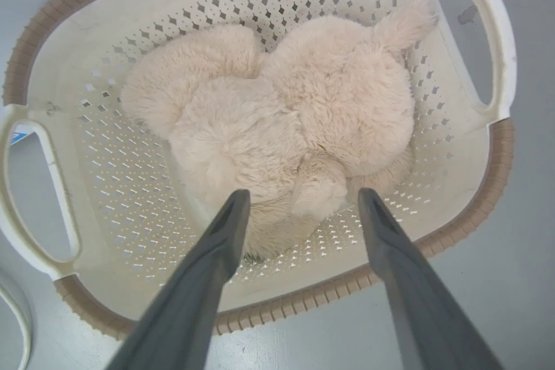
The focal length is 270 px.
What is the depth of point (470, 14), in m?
0.31
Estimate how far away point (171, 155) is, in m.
0.28
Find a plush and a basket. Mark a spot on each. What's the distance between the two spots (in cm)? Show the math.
Plush: at (283, 126), depth ≈ 19.5 cm
Basket: at (127, 209), depth ≈ 22.6 cm
Offset across the image ≈ 14.9 cm
Depth offset = 22.6 − 19.5 = 3.1 cm
Straight-line distance = √(offset across the image² + depth offset²) = √(14.9² + 3.1²) = 15.2 cm
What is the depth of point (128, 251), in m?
0.21
